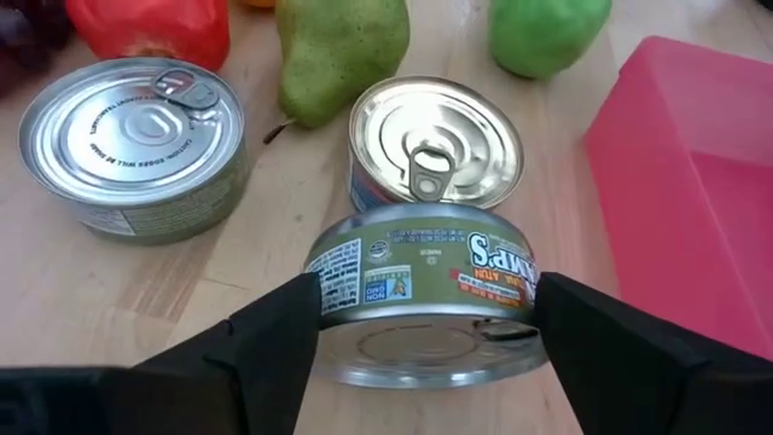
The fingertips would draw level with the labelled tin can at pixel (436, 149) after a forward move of 87 mm.
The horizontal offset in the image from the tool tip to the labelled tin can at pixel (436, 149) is 11 mm to the right.
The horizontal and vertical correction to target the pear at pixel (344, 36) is 34 mm to the left and 74 mm up.
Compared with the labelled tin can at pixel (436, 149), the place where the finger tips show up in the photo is lower.
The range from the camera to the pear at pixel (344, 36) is 202 mm.
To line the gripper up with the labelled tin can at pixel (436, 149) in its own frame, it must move 23 mm up.
